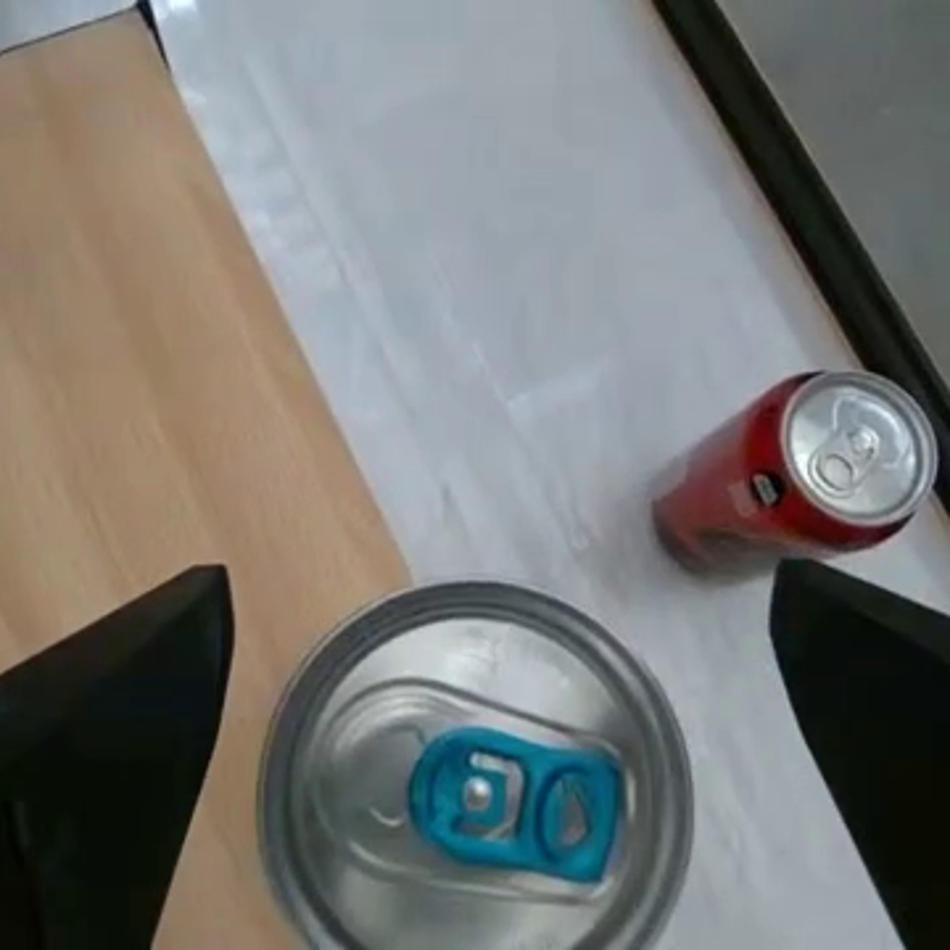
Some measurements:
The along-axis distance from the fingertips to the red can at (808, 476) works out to 16.9 centimetres.
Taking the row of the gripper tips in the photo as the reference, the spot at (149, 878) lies below it.
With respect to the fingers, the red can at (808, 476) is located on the right.
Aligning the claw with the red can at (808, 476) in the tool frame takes 11.7 centimetres right and 4.4 centimetres down.
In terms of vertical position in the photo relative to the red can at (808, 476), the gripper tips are further down.
